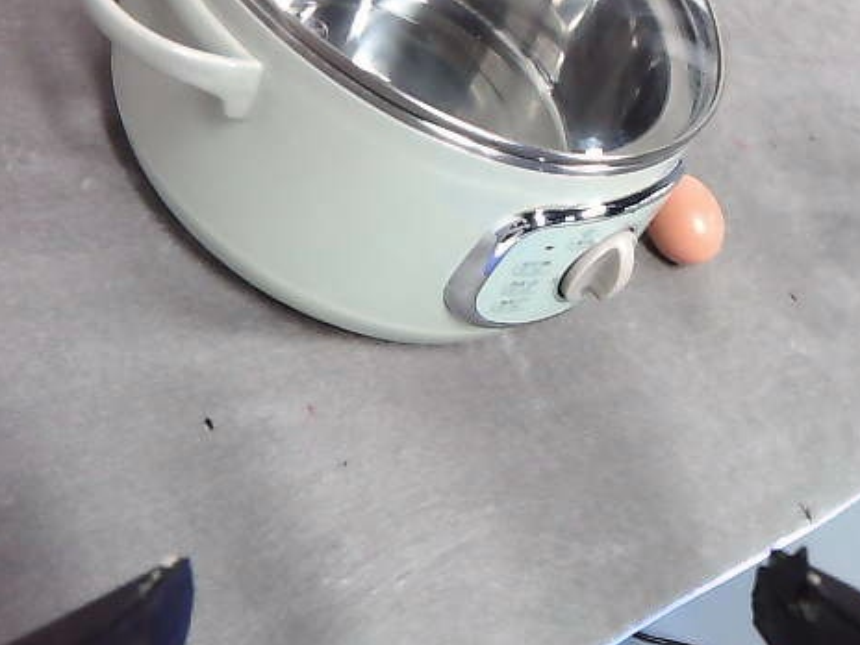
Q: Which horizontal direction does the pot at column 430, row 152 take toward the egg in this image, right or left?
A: Right
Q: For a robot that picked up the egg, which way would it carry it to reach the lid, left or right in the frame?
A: Left
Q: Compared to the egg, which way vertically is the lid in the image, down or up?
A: Up
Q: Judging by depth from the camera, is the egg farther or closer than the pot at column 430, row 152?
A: Farther
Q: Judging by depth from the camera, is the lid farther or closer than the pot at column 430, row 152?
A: Farther
